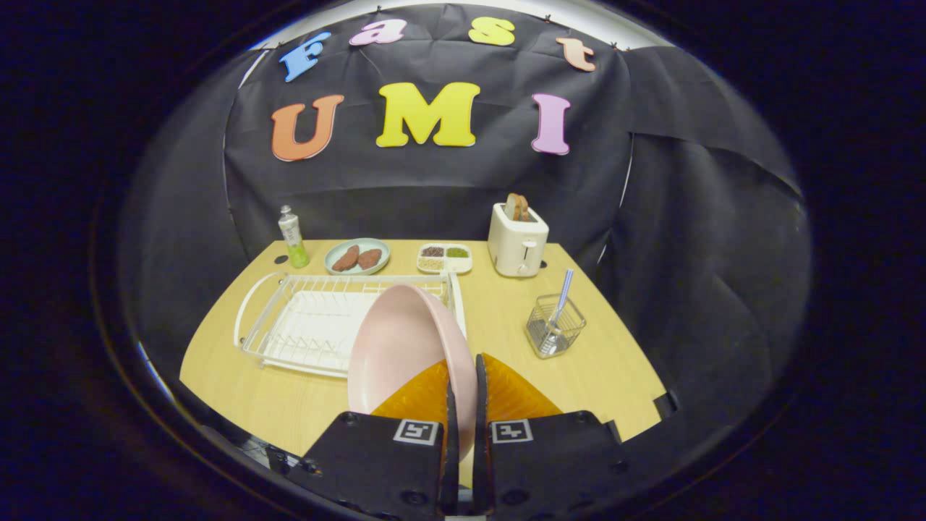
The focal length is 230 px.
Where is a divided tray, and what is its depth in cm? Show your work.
Pixel: (444, 257)
Opposite edges: (417, 258), (472, 258)
Span in the image = 472 - 417 = 55 px
True span ≈ 16.0 cm
Depth = focal length · true span / span in the image = 230 · 16.0 / 55 = 66.9 cm
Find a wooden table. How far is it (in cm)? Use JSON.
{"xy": [506, 325], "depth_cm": 47.4}
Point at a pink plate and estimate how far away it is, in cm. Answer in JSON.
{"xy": [401, 347], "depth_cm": 22.6}
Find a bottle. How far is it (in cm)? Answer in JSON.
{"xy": [292, 236], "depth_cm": 53.4}
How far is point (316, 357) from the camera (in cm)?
32.9
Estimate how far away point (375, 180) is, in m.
0.728
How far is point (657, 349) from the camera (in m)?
0.600
